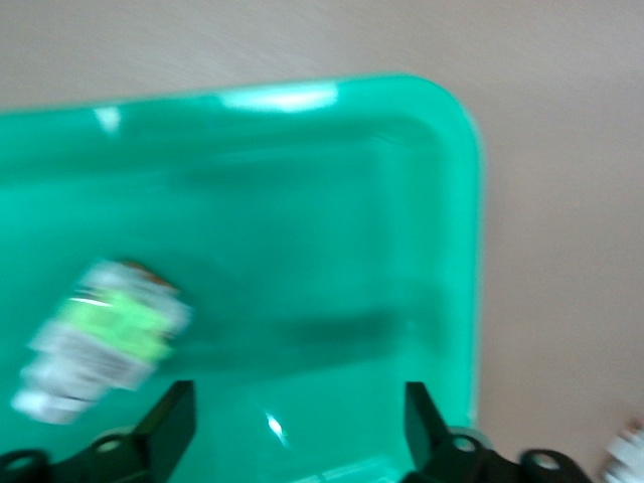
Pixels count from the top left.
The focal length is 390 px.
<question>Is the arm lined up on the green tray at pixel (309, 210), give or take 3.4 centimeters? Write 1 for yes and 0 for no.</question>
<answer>0</answer>
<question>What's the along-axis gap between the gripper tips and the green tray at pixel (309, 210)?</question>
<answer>Estimated 2.2 centimeters.</answer>
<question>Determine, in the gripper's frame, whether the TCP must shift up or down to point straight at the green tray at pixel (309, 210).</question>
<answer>You'd move up.</answer>
